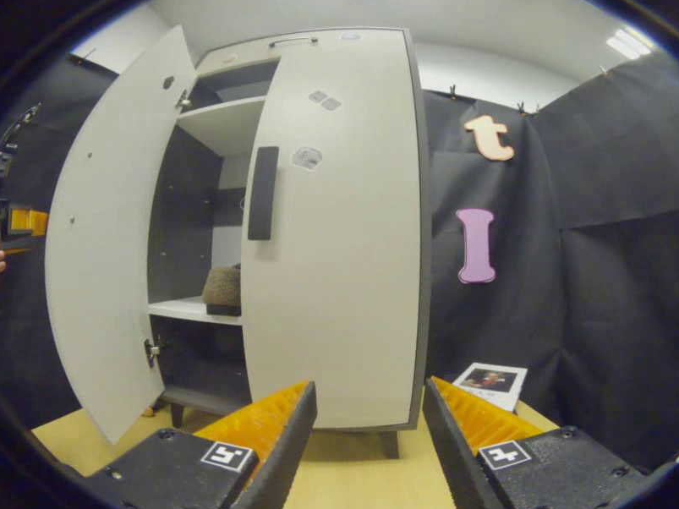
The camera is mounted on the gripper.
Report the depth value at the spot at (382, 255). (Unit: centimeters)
36.5

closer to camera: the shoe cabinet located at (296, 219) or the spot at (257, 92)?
shoe cabinet located at (296, 219)

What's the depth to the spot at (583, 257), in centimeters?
69.7

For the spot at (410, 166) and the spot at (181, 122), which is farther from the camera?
spot at (181, 122)

